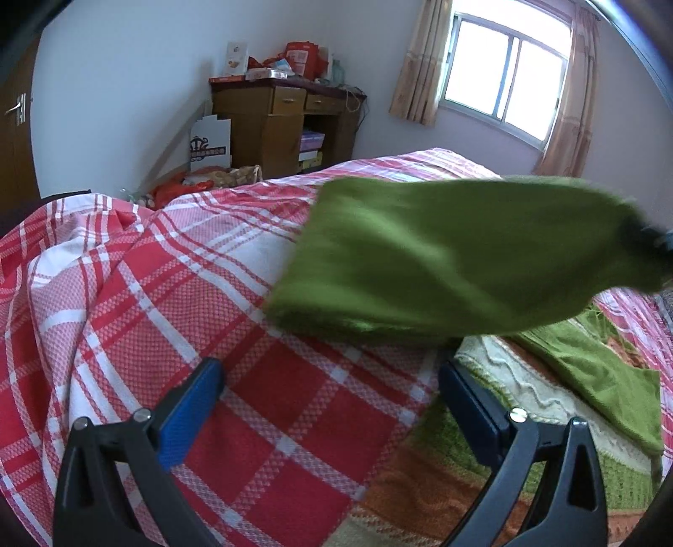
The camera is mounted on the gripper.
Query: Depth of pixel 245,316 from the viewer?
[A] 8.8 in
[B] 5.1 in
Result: [B]
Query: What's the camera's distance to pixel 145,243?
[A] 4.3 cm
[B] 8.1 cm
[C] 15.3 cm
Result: [C]
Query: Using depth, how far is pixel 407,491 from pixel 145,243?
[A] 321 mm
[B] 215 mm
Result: [B]
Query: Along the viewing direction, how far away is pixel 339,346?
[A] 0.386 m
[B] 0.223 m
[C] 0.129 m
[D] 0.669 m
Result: [C]
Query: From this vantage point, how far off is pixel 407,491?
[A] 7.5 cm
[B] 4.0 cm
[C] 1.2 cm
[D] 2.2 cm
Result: [A]
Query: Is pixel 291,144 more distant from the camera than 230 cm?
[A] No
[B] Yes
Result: [A]
